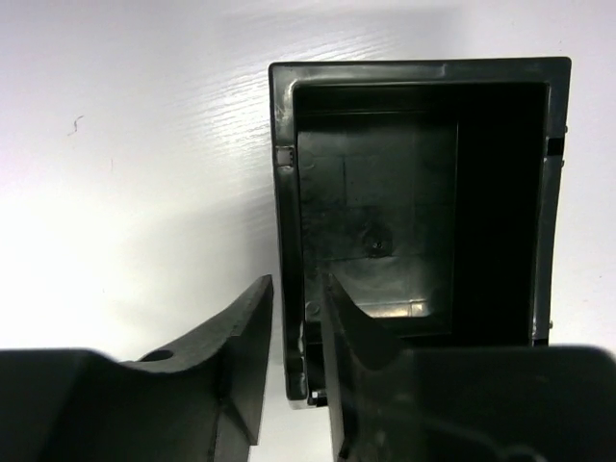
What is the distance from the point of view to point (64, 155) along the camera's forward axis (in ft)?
0.70

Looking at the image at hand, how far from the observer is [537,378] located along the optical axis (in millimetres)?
32

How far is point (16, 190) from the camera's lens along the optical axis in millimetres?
216

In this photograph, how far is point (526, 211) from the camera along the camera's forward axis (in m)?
0.17

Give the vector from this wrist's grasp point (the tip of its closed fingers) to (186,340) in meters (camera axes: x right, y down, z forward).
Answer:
(-0.023, 0.005, -0.064)

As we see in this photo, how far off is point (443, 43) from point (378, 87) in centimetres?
10.5

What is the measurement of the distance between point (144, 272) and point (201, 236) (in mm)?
42

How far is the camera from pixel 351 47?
0.22 m

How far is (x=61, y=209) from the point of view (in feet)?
0.72

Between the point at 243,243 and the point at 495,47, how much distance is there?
0.19 metres

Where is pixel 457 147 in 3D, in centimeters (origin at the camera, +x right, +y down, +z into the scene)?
(7.9, -4.6, 20.3)

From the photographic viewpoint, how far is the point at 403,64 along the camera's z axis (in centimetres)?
14.2

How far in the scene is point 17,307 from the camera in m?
0.23

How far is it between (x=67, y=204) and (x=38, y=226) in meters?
0.02

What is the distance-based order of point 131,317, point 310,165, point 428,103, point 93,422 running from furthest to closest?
point 131,317, point 310,165, point 428,103, point 93,422

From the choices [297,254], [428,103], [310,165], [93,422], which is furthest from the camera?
[310,165]

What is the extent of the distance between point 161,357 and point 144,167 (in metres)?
0.17

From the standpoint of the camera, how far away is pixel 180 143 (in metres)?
0.22

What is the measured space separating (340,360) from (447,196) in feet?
0.51

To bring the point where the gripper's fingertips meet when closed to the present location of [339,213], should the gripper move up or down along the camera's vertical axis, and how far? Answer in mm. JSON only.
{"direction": "up", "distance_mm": 30}

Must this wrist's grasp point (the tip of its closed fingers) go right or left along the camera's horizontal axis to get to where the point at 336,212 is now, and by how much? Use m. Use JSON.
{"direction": "right", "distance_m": 0.019}

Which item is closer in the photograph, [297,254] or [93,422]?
[93,422]

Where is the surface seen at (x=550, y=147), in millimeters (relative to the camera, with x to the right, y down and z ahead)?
(98, -35, 154)

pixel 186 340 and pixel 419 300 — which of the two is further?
pixel 419 300

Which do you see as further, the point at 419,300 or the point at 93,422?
the point at 419,300

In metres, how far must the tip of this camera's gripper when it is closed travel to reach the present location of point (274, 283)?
0.09

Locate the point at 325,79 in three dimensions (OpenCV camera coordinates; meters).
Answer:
(0.006, -0.058, 0.142)
